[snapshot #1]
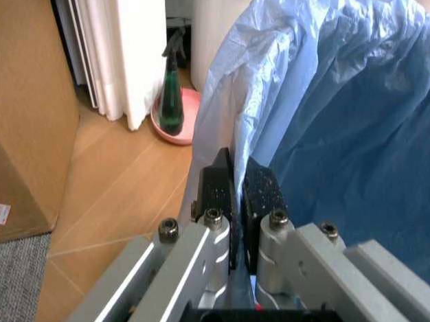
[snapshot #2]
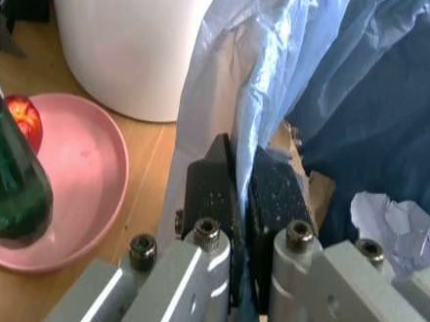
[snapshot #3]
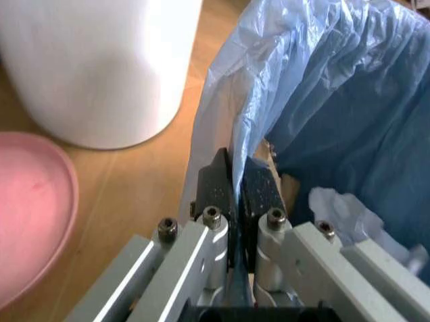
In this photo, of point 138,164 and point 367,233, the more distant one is point 138,164.
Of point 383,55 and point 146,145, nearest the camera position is point 383,55.
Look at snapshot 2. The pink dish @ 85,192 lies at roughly 451 millimeters from the camera.
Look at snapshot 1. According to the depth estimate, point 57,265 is 469 millimeters from the camera.
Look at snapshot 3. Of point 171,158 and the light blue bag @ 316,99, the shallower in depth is the light blue bag @ 316,99.
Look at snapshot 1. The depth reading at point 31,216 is 457 millimeters.
